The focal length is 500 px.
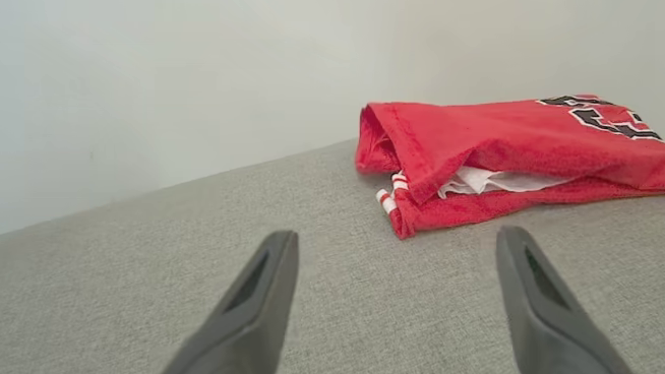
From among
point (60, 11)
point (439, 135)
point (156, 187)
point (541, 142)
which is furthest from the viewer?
point (156, 187)

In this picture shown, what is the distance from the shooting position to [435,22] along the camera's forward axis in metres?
0.60

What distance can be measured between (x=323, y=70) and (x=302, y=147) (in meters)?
0.10

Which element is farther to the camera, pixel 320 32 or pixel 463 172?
pixel 320 32

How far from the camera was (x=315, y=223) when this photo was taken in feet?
1.10

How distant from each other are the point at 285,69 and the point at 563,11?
0.36 metres

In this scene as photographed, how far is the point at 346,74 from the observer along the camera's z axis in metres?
0.61

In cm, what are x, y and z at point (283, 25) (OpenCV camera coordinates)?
(-5.2, -17.8, 58.0)

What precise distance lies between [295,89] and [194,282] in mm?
350

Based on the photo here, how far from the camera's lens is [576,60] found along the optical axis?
0.64 m

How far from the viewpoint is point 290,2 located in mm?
572

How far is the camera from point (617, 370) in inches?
2.61

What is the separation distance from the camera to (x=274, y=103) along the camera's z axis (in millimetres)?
611

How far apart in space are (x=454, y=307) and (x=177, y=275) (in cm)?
17.1

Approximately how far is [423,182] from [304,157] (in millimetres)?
191

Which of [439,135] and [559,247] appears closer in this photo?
[559,247]

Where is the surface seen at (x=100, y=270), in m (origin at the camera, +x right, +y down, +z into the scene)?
(-0.148, 0.055, 0.341)

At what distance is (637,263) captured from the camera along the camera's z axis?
23.9 cm

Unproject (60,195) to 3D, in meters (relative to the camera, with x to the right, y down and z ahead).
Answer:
(-0.307, 0.012, 0.618)

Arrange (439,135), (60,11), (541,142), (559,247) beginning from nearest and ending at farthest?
(559,247) → (541,142) → (439,135) → (60,11)

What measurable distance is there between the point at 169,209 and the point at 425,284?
0.23 m

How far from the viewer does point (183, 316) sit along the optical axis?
0.910ft

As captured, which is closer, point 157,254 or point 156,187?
point 157,254
